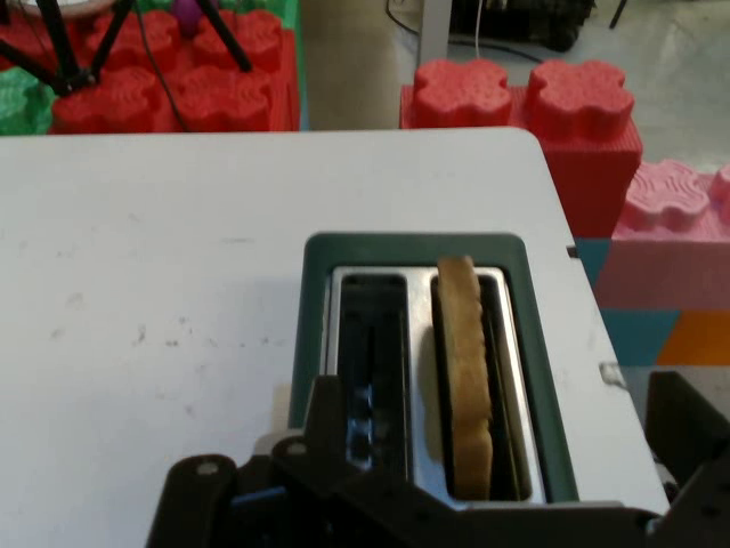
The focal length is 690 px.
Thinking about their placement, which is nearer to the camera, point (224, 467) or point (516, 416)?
point (224, 467)

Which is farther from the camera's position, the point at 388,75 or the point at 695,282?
the point at 388,75

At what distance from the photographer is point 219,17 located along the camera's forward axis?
899 mm

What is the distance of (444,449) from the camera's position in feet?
1.019

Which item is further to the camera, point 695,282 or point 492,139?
point 695,282

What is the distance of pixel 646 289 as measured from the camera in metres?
1.067

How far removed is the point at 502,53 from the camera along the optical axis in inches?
86.80

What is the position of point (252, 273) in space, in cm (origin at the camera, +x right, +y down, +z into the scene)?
(-10.0, 0.0, 61.0)

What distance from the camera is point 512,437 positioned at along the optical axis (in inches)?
12.58

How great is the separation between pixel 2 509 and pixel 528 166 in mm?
549

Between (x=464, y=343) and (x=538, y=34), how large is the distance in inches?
85.19

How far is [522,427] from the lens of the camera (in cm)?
31.3

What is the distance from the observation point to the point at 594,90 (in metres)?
0.892

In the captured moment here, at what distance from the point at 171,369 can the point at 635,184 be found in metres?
0.748

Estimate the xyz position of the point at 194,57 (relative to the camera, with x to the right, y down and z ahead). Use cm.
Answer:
(-24.8, -31.2, 100.5)

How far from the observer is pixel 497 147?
735 millimetres

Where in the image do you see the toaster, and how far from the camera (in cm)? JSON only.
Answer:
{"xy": [416, 248], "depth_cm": 39.0}

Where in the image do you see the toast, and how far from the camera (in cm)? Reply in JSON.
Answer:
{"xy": [463, 378], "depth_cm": 27.8}

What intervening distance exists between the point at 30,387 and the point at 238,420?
0.543ft
